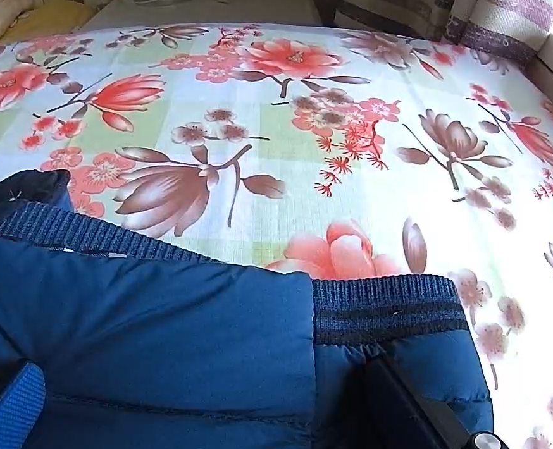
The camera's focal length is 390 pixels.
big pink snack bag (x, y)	Not in view
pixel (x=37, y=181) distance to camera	0.153 m
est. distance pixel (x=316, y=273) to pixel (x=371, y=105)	0.151 m
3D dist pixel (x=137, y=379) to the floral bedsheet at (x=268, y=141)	0.162 m
